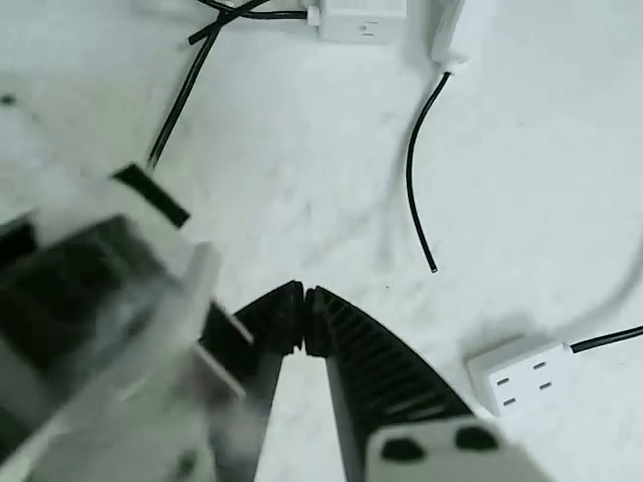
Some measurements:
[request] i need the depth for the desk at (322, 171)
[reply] About 26.8cm
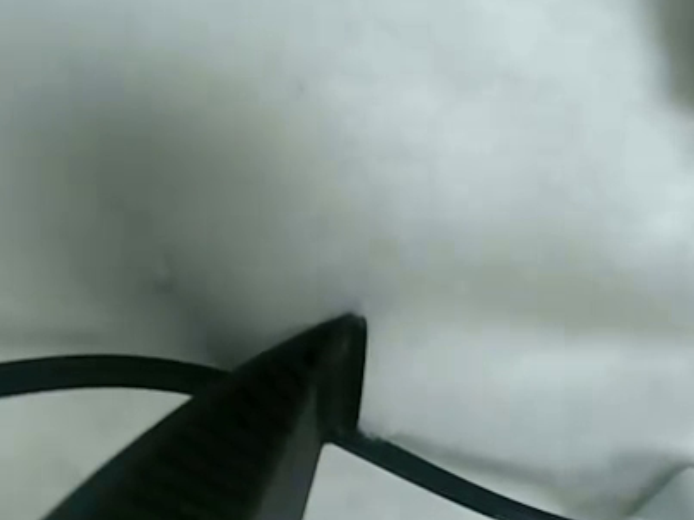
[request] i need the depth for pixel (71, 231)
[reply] About 10.1cm
